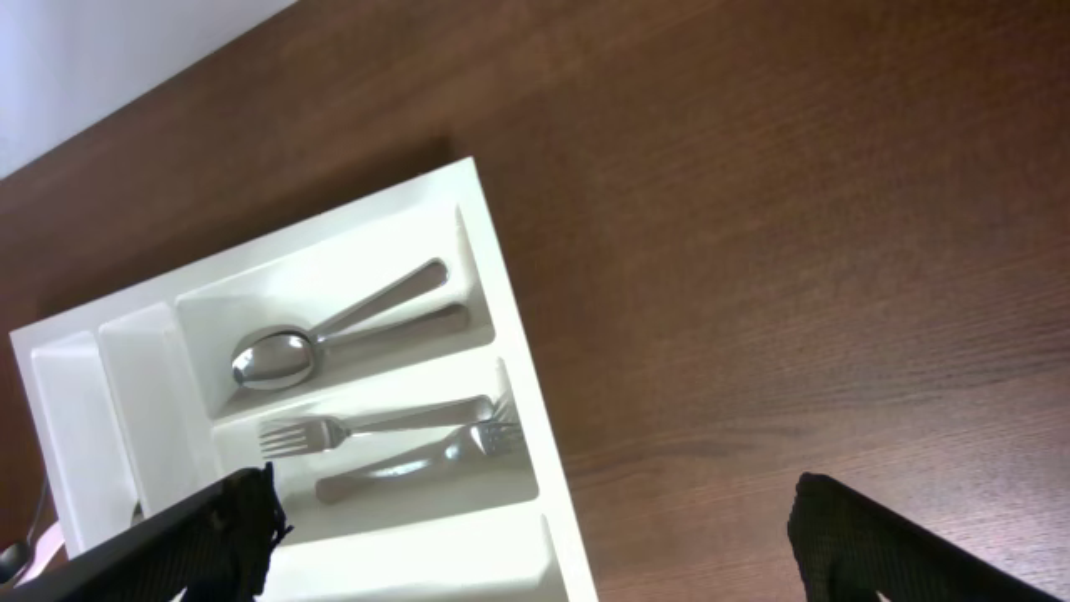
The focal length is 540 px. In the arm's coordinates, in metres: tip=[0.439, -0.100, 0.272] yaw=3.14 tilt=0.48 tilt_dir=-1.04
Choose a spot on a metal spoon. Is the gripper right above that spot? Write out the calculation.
Metal spoon: at (273, 362)
Where the gripper would land: (637, 342)
Offset right in the picture ≈ -0.274 m
Offset up in the picture ≈ -0.020 m
Picture right, in the arm's axes = (cos(yaw), sin(yaw)) = (cos(3.14), sin(3.14)) = (-1.000, 0.002)
Picture up, in the arm's axes = (-sin(yaw), cos(yaw)) = (-0.002, -1.000)
Move = offset right × picture right + offset up × picture up = -0.274 × (-1.000, 0.002) + (-0.020) × (-0.002, -1.000) = (0.274, 0.019) m
New position = tip + move = (0.439, -0.100) + (0.274, 0.019) = (0.713, -0.081) m
Length of the move = √(0.274² + 0.019²) = 0.275 m
Lined up (within 0.02 m)? 0.275 ≥ 0.02, so no
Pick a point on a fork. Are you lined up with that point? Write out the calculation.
Fork: at (313, 435)
Where the gripper would land: (637, 342)
Offset right in the picture ≈ -0.249 m
Offset up in the picture ≈ -0.079 m
Picture right, in the arm's axes = (cos(yaw), sin(yaw)) = (cos(3.14), sin(3.14)) = (-1.000, 0.002)
Picture up, in the arm's axes = (-sin(yaw), cos(yaw)) = (-0.002, -1.000)
Move = offset right × picture right + offset up × picture up = -0.249 × (-1.000, 0.002) + (-0.079) × (-0.002, -1.000) = (0.249, 0.079) m
New position = tip + move = (0.439, -0.100) + (0.249, 0.079) = (0.688, -0.021) m
Length of the move = √(0.249² + 0.079²) = 0.261 m
Lined up (within 0.02 m)? 0.261 ≥ 0.02, so no
